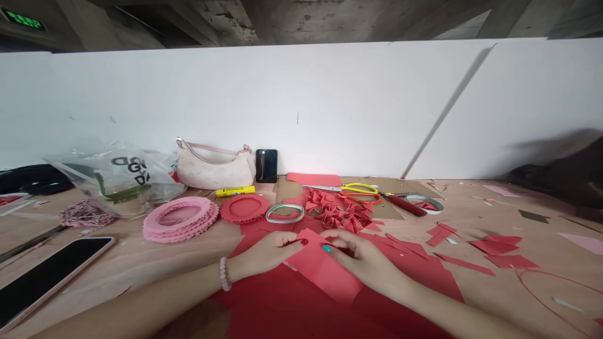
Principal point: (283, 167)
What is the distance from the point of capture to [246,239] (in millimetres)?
312

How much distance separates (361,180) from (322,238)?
0.388 meters

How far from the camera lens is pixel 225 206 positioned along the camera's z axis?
0.400m

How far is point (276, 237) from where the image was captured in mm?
248

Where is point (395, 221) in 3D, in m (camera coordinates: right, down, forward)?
(0.273, 0.175, 0.361)

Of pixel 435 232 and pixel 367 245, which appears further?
pixel 435 232

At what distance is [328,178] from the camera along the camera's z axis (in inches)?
21.46

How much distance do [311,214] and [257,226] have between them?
0.138 meters

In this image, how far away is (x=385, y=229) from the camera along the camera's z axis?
1.103 feet

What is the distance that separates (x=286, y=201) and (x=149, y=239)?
318 millimetres

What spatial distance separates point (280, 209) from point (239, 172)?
195 mm

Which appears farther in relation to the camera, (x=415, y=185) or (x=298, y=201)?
(x=415, y=185)

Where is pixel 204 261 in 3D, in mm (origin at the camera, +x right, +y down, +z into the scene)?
(-144, 225, 269)

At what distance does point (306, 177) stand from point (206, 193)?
1.148ft

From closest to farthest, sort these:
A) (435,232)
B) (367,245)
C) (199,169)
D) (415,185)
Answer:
(367,245) < (435,232) < (199,169) < (415,185)

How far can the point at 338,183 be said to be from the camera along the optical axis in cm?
52.2

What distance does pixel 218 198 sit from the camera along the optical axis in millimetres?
460

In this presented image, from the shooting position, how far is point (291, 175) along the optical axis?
0.565 m

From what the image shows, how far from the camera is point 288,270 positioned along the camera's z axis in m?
0.244

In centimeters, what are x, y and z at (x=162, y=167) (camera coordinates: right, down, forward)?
(-34.6, -0.2, 42.4)

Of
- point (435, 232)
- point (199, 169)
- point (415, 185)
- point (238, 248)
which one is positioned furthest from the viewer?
point (415, 185)

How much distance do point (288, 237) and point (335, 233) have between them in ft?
0.264
